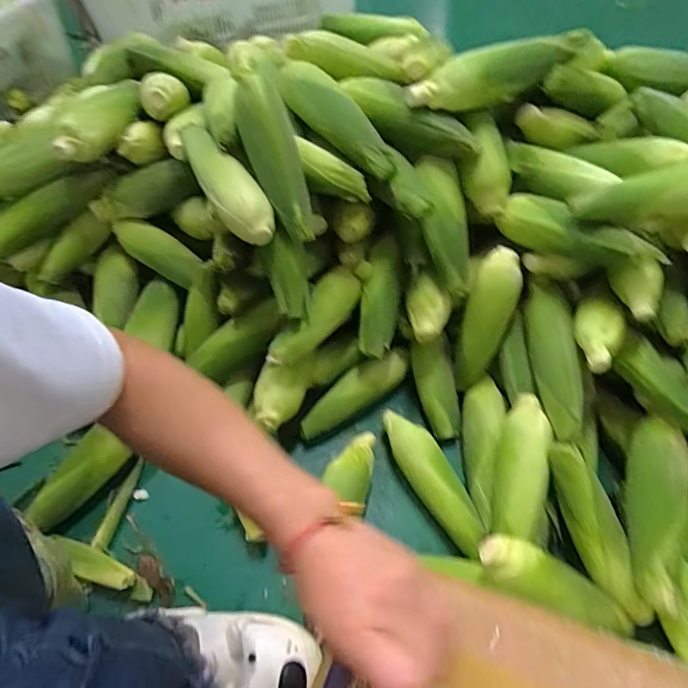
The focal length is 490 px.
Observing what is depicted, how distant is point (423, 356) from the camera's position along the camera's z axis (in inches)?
30.23

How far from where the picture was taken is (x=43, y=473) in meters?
0.74

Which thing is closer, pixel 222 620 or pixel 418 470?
pixel 222 620

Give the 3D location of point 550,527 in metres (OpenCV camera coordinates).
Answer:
(0.264, 0.235, 0.624)

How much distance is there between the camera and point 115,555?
648mm

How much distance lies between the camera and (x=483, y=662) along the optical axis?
344 millimetres

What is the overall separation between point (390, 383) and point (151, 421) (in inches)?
19.58

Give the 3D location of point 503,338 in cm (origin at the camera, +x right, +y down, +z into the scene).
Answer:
(23.9, -0.9, 73.1)

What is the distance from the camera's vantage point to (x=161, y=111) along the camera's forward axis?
2.488 feet

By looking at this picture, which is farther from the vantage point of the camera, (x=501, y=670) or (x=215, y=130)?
(x=215, y=130)

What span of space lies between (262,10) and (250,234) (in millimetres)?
891

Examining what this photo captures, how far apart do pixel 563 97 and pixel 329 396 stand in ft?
1.78

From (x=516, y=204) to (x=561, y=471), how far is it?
37.0 centimetres

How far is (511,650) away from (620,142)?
0.64 metres

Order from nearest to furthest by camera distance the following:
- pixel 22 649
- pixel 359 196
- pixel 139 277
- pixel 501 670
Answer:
1. pixel 22 649
2. pixel 501 670
3. pixel 359 196
4. pixel 139 277

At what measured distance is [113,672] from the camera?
10.44 inches

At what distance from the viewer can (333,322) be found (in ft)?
2.33

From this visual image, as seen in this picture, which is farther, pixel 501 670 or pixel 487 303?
pixel 487 303

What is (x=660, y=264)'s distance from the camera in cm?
60.7

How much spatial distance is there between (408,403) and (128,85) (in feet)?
2.19

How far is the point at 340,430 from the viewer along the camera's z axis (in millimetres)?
779

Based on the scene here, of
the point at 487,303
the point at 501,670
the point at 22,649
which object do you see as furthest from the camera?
the point at 487,303

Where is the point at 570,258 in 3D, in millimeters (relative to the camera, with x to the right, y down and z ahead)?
(303, -114, 653)
